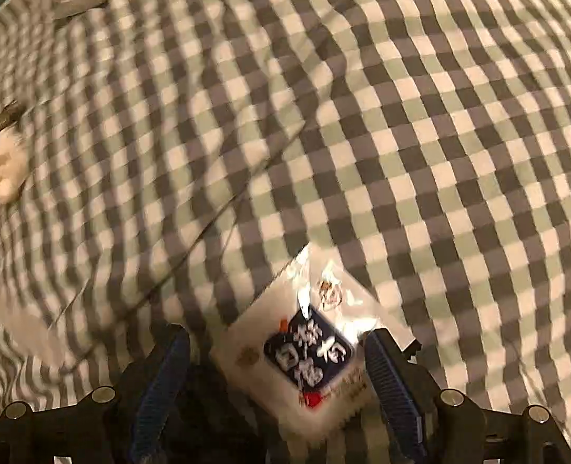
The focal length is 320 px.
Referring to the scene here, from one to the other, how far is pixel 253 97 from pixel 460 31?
3.82 inches

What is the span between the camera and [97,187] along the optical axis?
0.139m

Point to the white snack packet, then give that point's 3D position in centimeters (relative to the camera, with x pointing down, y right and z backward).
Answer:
[305, 346], at (4.2, 0.8, -11.5)

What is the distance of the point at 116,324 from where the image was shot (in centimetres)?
12.8

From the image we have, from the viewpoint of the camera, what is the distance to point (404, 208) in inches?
4.42

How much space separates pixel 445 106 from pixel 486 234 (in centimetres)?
5.2

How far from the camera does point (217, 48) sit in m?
0.128

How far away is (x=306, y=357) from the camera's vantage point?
114 millimetres

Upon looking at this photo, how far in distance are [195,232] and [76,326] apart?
0.268 ft

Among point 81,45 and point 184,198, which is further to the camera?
point 81,45

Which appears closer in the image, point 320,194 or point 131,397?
point 131,397

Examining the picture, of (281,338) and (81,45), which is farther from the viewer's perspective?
(81,45)

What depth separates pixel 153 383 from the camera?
3.04 inches

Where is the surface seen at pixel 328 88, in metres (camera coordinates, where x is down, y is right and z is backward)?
(-0.056, 0.017, -0.116)

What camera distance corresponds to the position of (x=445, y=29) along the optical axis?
10.8cm

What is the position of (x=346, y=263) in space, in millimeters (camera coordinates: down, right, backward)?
(11, 22, -115)

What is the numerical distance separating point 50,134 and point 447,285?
21.2cm

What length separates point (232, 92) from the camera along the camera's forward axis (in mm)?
125
